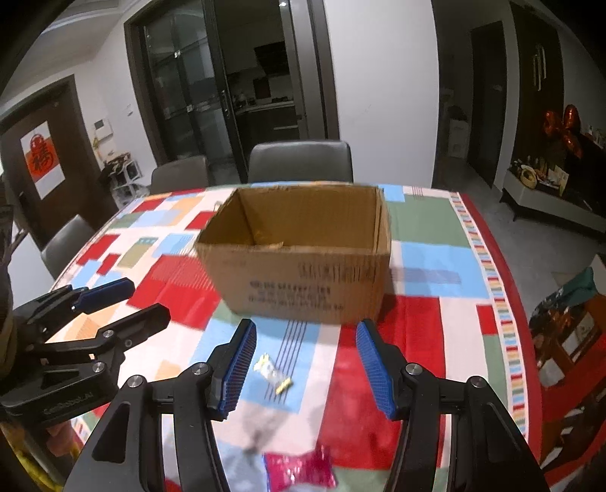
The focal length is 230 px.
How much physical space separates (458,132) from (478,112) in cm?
48.4

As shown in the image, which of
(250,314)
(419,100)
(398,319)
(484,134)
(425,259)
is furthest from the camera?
(484,134)

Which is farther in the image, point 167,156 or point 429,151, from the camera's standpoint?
point 167,156

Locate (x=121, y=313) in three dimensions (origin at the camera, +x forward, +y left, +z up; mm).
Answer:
(395, 417, -119)

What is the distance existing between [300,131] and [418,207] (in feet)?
4.330

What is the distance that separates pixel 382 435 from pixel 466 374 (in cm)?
14.3

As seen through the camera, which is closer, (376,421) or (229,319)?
(376,421)

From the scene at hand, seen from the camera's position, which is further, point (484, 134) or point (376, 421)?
point (484, 134)

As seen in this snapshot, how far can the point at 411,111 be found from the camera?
3.365 feet

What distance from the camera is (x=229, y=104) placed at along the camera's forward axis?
1301mm

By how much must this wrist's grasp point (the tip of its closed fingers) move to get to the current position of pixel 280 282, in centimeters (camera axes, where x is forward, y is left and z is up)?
(14.9, 3.2, 1.1)

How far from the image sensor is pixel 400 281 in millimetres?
380

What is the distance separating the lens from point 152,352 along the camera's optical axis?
32.2 centimetres

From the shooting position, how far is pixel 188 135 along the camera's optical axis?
1.535 metres

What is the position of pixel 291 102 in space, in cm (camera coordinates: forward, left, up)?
(269.5, 20.4, 219.4)

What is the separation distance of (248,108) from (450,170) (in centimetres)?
297.1

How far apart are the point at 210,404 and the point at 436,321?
0.342 metres

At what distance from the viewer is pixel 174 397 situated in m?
0.060

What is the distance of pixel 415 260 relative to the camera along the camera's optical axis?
1.345 ft

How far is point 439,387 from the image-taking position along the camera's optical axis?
66 millimetres

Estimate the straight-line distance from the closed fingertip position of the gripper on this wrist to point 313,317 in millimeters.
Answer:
203

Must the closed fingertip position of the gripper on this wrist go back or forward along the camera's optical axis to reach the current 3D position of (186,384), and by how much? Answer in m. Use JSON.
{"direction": "back", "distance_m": 0.063}

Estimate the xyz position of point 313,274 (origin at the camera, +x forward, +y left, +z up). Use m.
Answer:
(0.257, -0.007, -0.016)

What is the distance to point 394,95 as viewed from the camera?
991mm

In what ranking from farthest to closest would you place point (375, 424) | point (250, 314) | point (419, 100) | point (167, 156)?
1. point (167, 156)
2. point (419, 100)
3. point (250, 314)
4. point (375, 424)

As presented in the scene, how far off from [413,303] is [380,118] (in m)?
1.201

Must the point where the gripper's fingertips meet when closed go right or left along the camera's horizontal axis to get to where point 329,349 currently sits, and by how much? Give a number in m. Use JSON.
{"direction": "right", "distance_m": 0.031}
